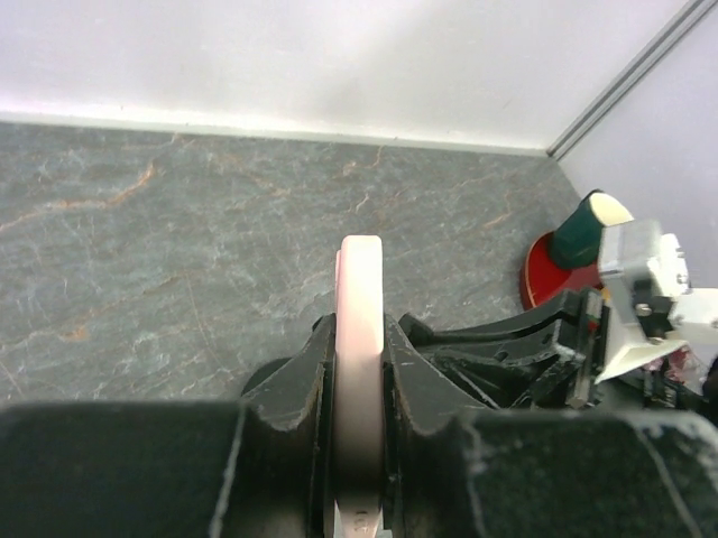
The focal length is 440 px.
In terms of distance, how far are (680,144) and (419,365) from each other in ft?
2.833

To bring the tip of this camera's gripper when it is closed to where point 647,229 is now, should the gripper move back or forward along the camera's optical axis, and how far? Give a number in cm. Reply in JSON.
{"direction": "forward", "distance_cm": 6.0}

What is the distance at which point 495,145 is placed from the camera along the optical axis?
0.851m

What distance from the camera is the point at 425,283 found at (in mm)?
588

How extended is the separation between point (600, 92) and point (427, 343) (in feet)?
2.514

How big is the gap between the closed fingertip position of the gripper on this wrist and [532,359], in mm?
136

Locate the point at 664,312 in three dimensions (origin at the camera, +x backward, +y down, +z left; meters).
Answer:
(-0.193, 0.019, -0.133)

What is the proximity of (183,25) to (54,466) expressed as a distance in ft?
1.856

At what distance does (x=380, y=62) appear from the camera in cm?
61.3

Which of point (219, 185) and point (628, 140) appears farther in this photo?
point (628, 140)

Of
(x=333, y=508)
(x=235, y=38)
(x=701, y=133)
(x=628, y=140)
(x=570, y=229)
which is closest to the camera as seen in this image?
(x=333, y=508)

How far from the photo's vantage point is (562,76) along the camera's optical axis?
2.487 feet

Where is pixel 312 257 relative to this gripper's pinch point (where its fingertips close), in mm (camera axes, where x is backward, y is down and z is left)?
(-390, -35, 63)

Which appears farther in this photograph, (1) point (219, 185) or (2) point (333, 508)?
(1) point (219, 185)

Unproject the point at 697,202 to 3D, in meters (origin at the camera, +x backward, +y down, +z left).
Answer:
(-0.726, -0.114, -0.554)

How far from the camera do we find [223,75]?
55.3cm

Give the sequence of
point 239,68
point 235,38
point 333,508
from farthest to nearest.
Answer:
point 239,68 > point 235,38 > point 333,508

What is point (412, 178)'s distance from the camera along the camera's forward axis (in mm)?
693

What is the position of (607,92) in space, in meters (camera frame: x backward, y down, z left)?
(-0.824, -0.337, -0.458)

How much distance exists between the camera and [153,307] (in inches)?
17.08

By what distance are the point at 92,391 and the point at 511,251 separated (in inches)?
22.76

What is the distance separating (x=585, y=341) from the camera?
235 mm

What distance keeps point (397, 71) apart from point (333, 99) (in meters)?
0.101

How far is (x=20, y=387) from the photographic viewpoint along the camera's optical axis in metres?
0.358

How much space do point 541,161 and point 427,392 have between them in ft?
2.943

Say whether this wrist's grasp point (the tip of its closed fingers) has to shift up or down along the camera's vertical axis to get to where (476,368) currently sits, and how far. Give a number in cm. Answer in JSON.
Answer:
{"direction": "down", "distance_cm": 4.3}

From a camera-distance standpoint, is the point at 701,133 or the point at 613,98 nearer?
the point at 701,133
